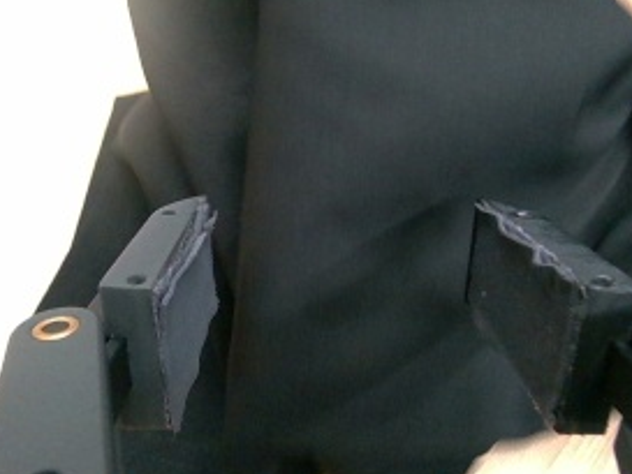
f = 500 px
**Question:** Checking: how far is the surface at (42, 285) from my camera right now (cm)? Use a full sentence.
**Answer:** In this image, the depth of the surface at (42, 285) is roughly 16 centimetres.

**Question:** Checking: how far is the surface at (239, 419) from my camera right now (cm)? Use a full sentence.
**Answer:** In this image, the depth of the surface at (239, 419) is roughly 16 centimetres.

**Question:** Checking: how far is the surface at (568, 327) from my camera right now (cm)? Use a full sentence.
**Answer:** In this image, the depth of the surface at (568, 327) is roughly 8 centimetres.

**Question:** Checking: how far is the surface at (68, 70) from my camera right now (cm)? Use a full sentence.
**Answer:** In this image, the depth of the surface at (68, 70) is roughly 20 centimetres.

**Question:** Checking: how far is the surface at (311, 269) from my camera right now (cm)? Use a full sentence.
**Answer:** In this image, the depth of the surface at (311, 269) is roughly 15 centimetres.

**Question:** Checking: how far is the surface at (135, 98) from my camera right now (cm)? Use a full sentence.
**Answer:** In this image, the depth of the surface at (135, 98) is roughly 21 centimetres.

